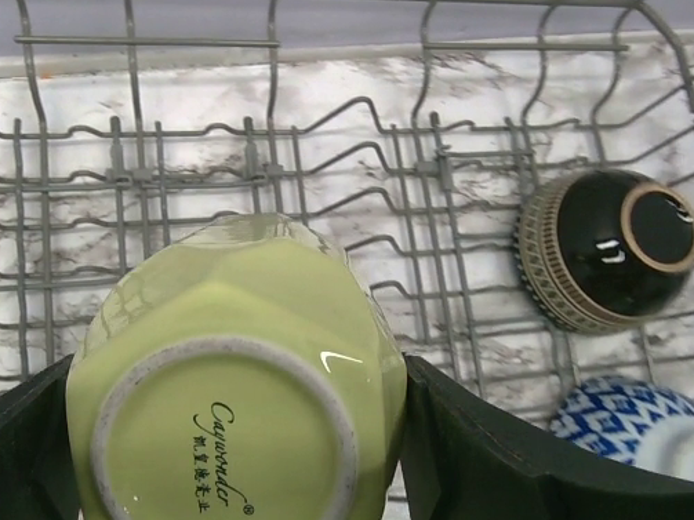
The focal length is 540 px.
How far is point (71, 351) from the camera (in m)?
0.312
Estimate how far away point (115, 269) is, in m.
0.325
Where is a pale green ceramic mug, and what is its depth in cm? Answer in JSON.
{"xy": [236, 382], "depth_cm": 9.7}
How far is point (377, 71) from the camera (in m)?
0.383
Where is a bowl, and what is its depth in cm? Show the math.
Pixel: (605, 237)
Endpoints: (607, 170), (607, 333)
Size in the image = 333 - 170 = 163 px
Real size ~ 10.0 cm
Depth = focal length * real size / size in the image = 540 * 10.0 / 163 = 33.1 cm
